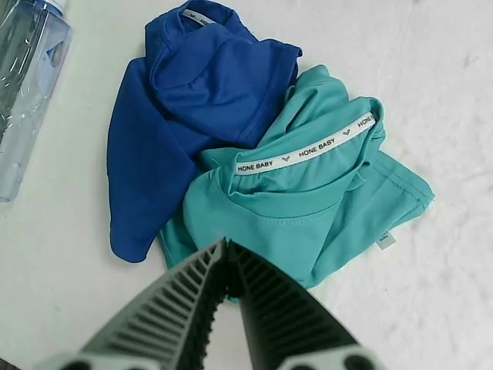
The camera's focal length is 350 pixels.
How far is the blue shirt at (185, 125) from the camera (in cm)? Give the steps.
Actual span ≈ 24.1 cm
Opposite edges: (123, 258), (238, 16)
Apparent span = √((238 − 123)² + (258 − 16)²) = 268 px
Depth = focal length × actual span / apparent span = 350 × 24.1 / 268 = 31.5 cm
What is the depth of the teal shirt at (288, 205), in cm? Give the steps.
Actual span ≈ 12.0 cm
Opposite edges: (250, 149), (333, 271)
Apparent span = √((333 − 250)² + (271 − 149)²) = 148 px
Depth = focal length × actual span / apparent span = 350 × 12.0 / 148 = 28.4 cm
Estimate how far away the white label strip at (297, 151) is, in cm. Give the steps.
Actual span ≈ 11.0 cm
Opposite edges: (239, 174), (375, 122)
Apparent span = √((375 − 239)² + (174 − 122)²) = 146 px
Depth = focal length × actual span / apparent span = 350 × 11.0 / 146 = 26.4 cm
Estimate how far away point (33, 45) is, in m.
0.37
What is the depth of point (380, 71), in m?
0.31
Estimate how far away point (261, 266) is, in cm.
11.4
